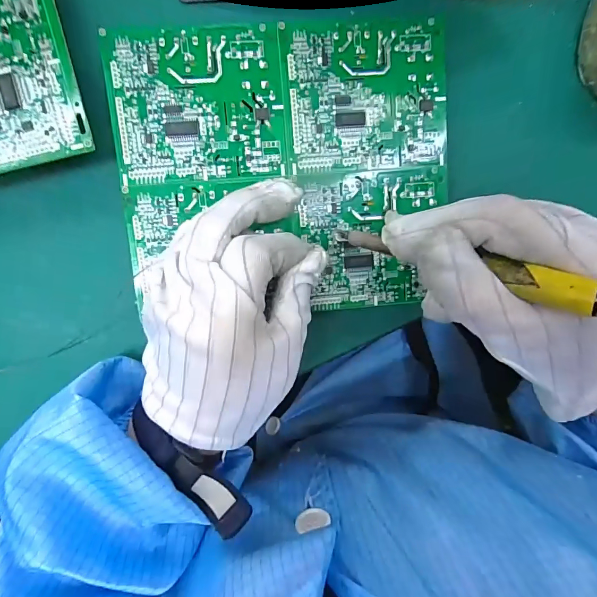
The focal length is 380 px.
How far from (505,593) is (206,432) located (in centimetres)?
15.4

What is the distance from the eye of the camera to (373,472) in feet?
0.807

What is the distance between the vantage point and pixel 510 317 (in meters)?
0.159

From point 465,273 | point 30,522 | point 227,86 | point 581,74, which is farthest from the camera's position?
point 581,74

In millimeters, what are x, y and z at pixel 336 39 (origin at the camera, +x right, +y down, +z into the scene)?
(22, -150, 217)

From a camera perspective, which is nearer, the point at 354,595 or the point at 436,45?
the point at 354,595

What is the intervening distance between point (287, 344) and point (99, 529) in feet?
0.455

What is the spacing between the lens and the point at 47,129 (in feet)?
0.653

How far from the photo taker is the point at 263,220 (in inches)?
7.53

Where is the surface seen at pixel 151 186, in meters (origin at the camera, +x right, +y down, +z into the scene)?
(-0.085, -0.065, 0.219)

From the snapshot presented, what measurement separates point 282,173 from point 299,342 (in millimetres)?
101

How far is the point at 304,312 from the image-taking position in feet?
0.664

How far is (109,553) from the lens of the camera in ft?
0.637

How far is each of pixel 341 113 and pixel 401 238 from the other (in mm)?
97

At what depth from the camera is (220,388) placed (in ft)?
0.579

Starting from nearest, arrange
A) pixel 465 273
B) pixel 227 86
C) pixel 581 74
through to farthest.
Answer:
1. pixel 465 273
2. pixel 227 86
3. pixel 581 74

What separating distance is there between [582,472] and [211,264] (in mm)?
234

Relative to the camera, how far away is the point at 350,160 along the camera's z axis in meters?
0.226

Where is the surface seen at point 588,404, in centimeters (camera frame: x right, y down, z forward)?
(14.0, 5.1, 18.1)

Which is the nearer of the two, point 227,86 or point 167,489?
point 167,489

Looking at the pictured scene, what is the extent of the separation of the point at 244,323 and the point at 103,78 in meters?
0.162

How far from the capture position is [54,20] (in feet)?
0.657
